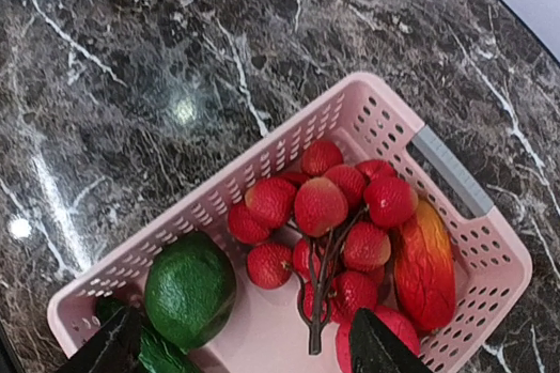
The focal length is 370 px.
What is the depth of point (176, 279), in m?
0.232
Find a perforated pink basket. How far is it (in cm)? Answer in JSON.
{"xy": [258, 357], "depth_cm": 26.5}
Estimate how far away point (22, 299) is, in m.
0.288
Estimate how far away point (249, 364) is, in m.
0.263
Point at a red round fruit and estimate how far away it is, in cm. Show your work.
Position in the image: (269, 261)
Opposite edges: (247, 266), (291, 266)
Apparent span = 291 - 247 = 44 px
Real span: about 3.3 cm
Distance from the camera = focal length * real span / apparent span = 370 * 3.3 / 44 = 27.8 cm
